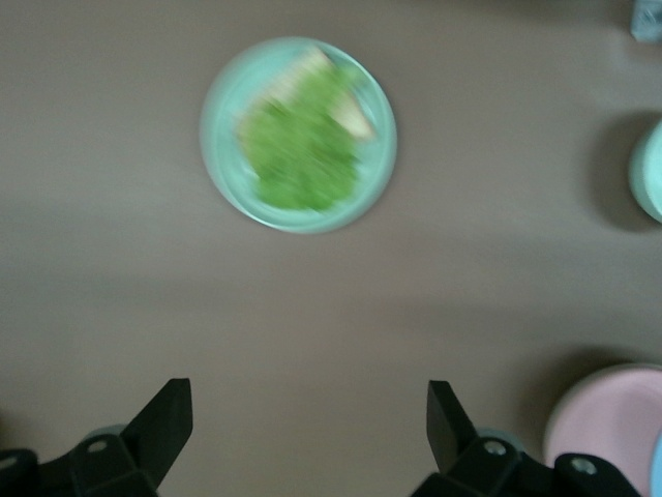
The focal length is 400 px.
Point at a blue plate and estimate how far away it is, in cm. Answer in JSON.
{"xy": [253, 69], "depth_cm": 43.9}
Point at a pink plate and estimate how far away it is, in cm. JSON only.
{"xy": [607, 418], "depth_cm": 44.2}
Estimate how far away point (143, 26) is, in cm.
44.4
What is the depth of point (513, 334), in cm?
46.3
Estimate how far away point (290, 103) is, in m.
0.419
